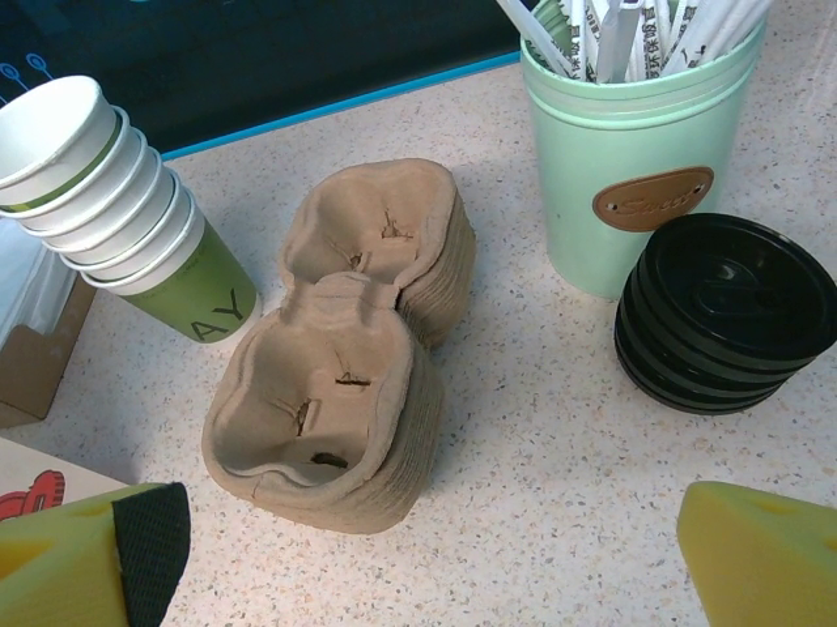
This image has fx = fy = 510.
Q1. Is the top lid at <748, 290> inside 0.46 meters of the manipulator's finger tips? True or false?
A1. true

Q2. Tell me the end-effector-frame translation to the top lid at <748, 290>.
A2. right 0.162 meters, down 0.027 meters, forward 0.166 meters

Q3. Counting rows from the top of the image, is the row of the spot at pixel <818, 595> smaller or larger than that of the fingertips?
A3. larger

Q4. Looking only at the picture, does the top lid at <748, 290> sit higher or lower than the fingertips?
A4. higher

